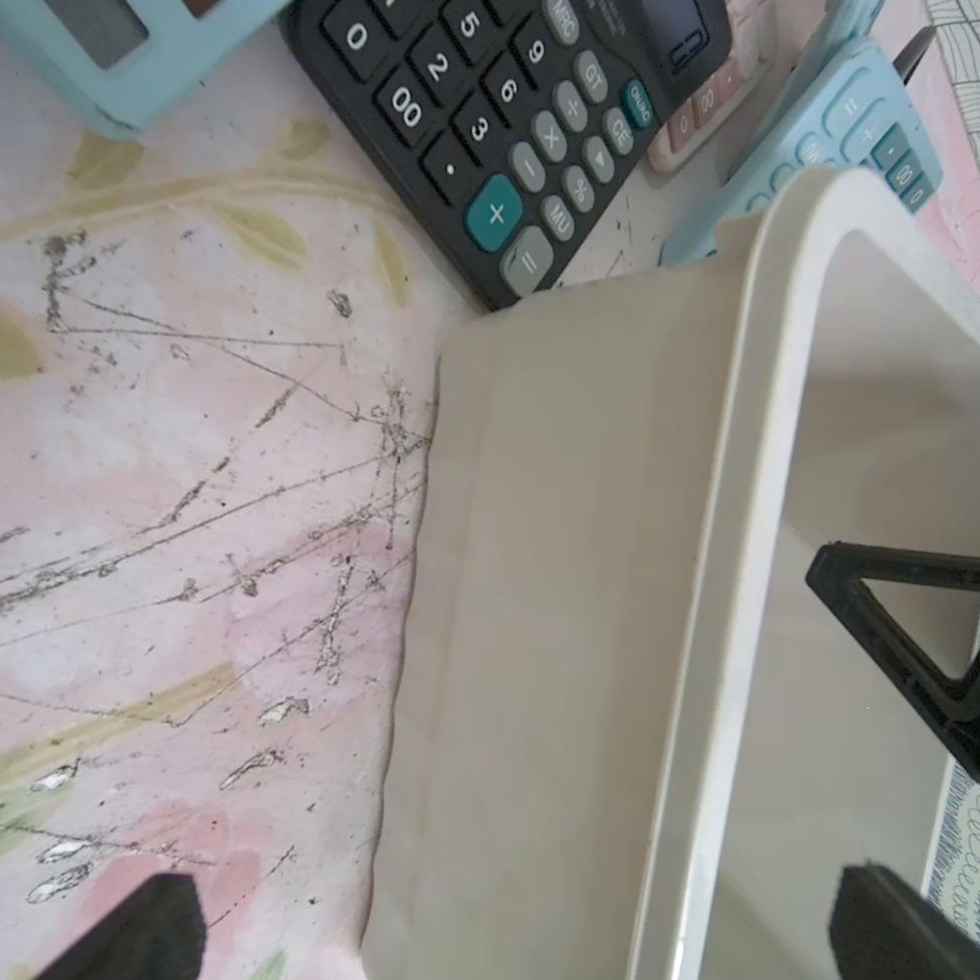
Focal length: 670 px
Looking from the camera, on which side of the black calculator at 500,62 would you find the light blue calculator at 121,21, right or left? left
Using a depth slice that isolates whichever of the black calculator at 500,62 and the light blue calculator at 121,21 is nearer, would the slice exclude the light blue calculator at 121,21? no
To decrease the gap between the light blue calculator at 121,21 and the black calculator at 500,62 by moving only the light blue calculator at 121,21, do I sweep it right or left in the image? right
